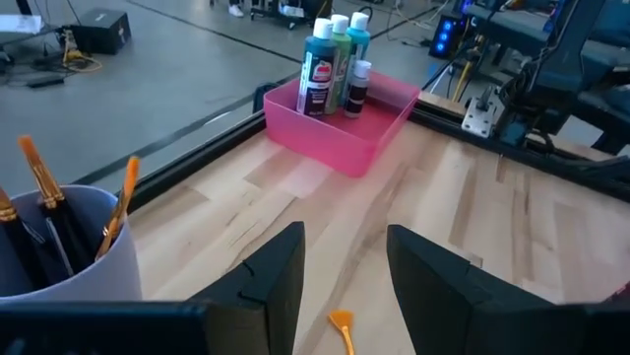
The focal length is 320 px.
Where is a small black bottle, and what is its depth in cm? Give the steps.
Position in the image: (357, 87)
Edges: (351, 118), (363, 60)
Apparent size = sqrt((363 - 351)^2 + (118 - 60)^2) = 59 px
True size: about 10.0 cm
Distance from the camera = focal length * true size / apparent size = 320 * 10.0 / 59 = 54.2 cm
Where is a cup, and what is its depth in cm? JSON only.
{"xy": [108, 281], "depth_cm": 17.1}
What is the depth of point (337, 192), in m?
0.426
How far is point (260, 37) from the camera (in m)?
3.463
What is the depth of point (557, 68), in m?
0.469
